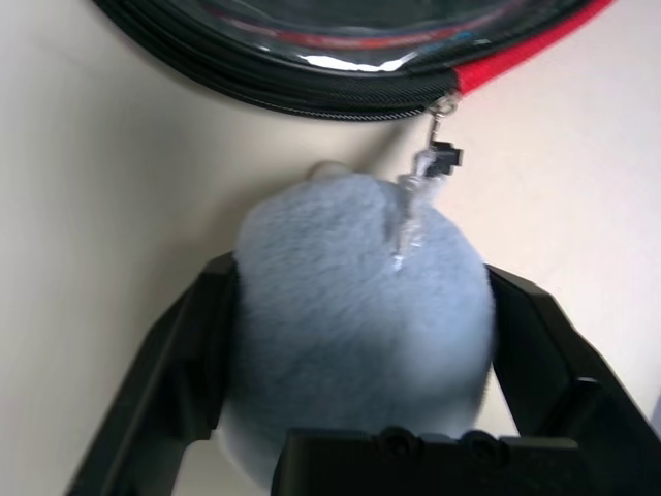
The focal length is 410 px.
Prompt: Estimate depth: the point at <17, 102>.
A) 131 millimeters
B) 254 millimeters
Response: A)

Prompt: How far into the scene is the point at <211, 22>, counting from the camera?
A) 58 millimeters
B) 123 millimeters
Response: B)

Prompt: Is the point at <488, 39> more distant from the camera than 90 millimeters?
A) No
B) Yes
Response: B)

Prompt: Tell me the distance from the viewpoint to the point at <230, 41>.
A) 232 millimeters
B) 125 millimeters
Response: B)

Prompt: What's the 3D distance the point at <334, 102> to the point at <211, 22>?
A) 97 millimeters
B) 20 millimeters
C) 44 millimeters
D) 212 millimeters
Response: C)

